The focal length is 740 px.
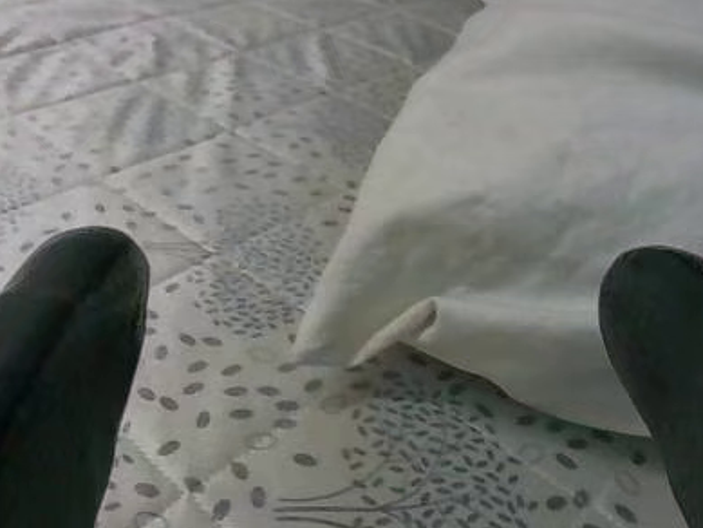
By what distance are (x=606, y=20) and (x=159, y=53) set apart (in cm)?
37.1

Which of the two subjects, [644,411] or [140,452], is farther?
[140,452]

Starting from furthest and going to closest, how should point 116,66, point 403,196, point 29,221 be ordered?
point 116,66 > point 29,221 > point 403,196

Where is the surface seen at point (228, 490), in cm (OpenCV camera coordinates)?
(-4.4, 8.0, 26.6)

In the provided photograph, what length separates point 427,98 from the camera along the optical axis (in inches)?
12.16

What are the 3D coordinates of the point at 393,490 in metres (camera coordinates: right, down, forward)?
(0.015, 0.082, 0.273)

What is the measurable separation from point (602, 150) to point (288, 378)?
15.4 centimetres

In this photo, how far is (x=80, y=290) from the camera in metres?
0.081

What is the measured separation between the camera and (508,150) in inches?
11.06

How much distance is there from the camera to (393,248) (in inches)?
11.46

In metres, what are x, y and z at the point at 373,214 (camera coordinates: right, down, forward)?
(0.009, -0.020, 0.294)

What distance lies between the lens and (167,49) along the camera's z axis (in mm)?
575

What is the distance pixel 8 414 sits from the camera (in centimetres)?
6.3

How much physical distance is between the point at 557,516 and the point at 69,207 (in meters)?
0.284

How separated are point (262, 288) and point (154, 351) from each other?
6.4 centimetres

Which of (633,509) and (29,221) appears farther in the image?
(29,221)

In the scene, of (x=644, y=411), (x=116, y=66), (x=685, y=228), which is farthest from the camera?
(x=116, y=66)

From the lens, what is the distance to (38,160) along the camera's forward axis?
429 millimetres

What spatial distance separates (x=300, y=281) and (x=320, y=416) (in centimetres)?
8.5

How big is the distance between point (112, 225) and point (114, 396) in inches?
12.43

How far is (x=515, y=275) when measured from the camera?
27.2 centimetres

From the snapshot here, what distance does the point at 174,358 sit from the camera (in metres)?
0.313

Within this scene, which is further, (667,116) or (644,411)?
(667,116)
